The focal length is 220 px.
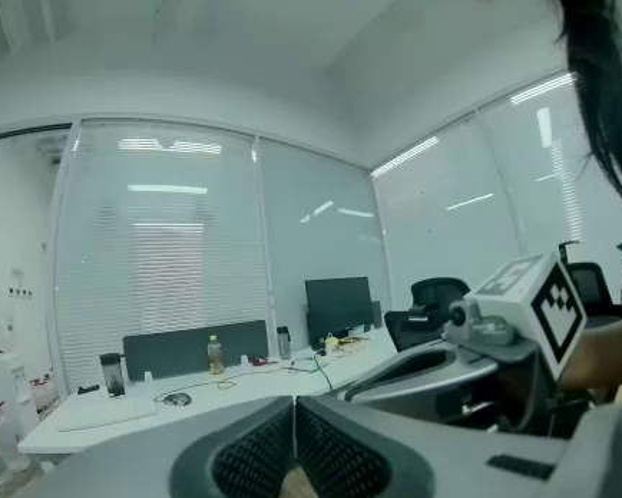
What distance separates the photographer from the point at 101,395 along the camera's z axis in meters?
0.558

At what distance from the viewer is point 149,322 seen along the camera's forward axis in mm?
919

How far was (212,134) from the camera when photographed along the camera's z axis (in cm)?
143.8

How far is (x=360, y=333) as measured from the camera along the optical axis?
5.092 ft

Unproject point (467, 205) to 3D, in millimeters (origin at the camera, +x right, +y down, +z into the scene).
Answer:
(1215, -366, 1524)

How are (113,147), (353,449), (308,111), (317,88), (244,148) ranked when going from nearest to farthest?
(353,449) < (113,147) < (244,148) < (308,111) < (317,88)

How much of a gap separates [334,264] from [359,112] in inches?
76.36

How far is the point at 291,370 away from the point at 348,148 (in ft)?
7.163

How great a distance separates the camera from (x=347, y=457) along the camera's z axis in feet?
0.186

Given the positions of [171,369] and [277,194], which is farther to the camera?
[277,194]

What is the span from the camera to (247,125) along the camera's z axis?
1622 millimetres

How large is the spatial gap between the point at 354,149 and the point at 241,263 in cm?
179.1

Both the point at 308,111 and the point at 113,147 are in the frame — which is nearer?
the point at 113,147

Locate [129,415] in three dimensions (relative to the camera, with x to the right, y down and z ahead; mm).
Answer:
(-611, 544, 446)

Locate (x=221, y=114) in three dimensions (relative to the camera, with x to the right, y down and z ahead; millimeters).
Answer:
(-671, -1084, 1520)

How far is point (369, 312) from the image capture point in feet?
5.351

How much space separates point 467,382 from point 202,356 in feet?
4.008

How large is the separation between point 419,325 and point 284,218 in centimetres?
111.7

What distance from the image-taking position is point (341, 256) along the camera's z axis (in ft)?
5.923

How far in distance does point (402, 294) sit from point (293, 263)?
1137mm

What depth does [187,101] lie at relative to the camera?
4.547 feet

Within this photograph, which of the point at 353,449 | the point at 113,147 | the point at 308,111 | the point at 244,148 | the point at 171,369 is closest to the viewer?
the point at 353,449

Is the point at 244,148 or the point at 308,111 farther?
the point at 308,111
